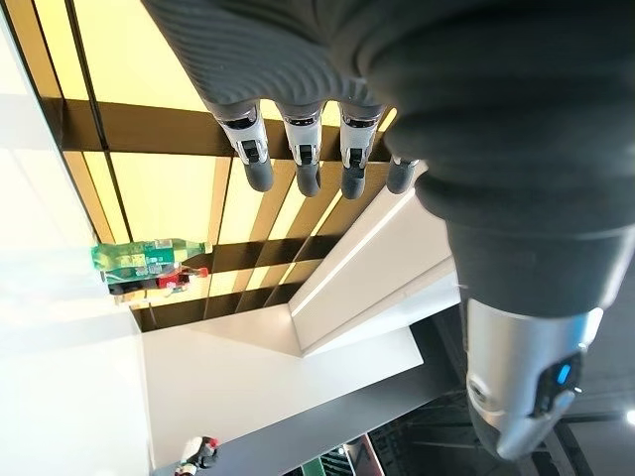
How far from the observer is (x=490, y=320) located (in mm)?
74

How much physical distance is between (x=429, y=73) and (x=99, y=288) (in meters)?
0.79

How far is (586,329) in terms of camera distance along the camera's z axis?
0.225 feet

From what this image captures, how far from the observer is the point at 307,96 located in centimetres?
9.2

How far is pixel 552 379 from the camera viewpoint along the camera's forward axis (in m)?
0.07

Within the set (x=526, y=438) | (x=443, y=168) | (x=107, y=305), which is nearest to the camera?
(x=443, y=168)

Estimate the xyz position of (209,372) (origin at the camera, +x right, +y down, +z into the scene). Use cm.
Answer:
(-47.3, 48.1, 128.5)

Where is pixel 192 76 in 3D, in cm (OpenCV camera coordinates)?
(-3.7, -5.1, 8.9)

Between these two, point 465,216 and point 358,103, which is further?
point 358,103

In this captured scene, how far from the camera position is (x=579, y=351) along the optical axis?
0.234 feet

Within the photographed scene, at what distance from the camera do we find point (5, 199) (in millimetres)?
285

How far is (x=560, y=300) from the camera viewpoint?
62 mm

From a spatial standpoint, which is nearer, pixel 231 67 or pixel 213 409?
pixel 231 67

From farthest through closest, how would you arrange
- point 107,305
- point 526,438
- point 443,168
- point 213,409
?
point 213,409
point 107,305
point 526,438
point 443,168

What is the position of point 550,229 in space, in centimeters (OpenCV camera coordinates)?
(4.0, -0.5, 5.5)

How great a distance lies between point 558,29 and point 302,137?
12.1cm

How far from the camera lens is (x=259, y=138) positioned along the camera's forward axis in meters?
0.14

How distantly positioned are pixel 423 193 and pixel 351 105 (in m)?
0.06

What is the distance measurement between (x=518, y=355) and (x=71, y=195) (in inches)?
26.96

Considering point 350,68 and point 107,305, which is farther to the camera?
point 107,305

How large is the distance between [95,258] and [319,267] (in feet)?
2.54

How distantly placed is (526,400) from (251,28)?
111mm

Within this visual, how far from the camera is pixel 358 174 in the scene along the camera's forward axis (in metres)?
0.18
